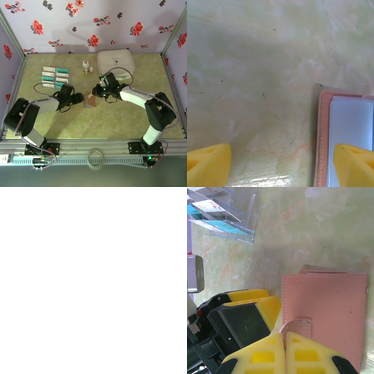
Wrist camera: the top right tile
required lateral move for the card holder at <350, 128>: right
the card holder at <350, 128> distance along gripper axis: 3.8 centimetres
